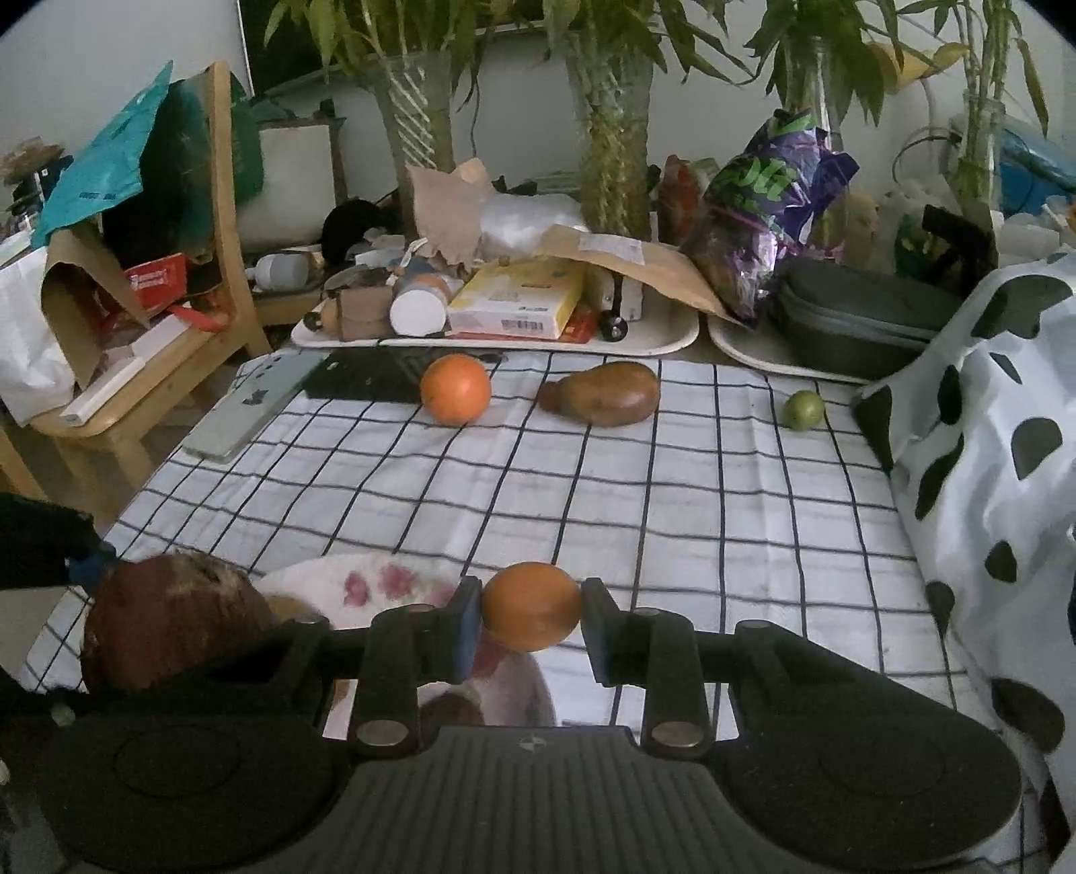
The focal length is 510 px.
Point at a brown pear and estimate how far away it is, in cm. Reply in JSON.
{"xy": [605, 394], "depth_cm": 34.0}
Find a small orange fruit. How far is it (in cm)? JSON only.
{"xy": [531, 606], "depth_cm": 13.4}
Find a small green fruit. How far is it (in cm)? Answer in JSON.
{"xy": [803, 409], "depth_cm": 32.5}
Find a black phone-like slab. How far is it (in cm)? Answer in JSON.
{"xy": [376, 380], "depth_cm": 42.1}
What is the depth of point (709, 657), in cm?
8.7
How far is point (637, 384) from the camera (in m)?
0.342
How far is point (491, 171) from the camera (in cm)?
94.4
